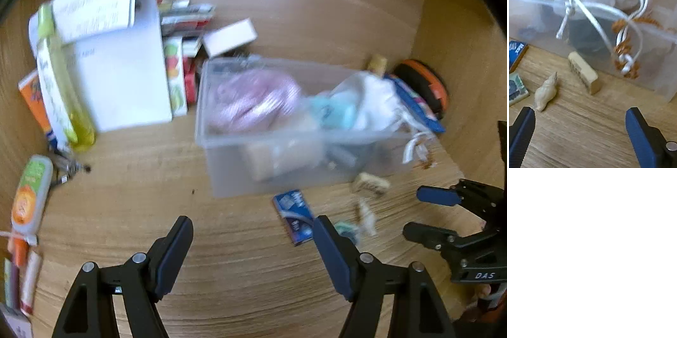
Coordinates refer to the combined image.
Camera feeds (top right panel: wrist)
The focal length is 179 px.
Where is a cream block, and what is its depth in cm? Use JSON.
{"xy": [584, 71], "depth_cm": 15.8}
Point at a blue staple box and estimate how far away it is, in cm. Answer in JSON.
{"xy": [510, 57], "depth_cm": 20.0}
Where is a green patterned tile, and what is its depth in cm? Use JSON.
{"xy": [509, 90], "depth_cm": 16.4}
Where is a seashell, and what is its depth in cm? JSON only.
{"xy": [547, 92], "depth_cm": 16.1}
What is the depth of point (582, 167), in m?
0.128
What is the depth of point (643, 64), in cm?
14.2
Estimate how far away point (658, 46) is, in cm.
11.7
